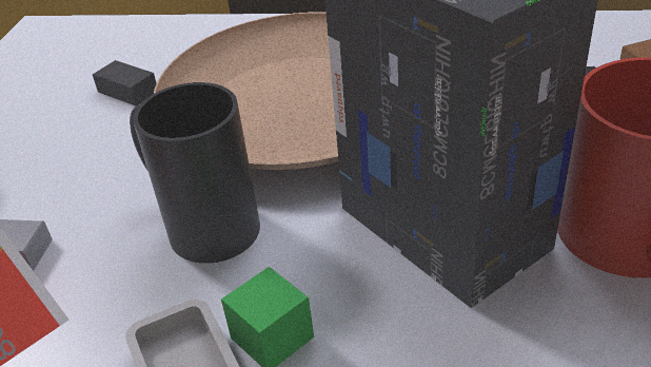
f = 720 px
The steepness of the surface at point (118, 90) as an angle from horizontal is 89 deg.
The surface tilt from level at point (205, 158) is 90 deg.
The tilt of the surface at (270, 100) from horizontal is 0 deg.
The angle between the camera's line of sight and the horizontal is 39 deg.
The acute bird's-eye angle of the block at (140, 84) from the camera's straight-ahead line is 52 deg.
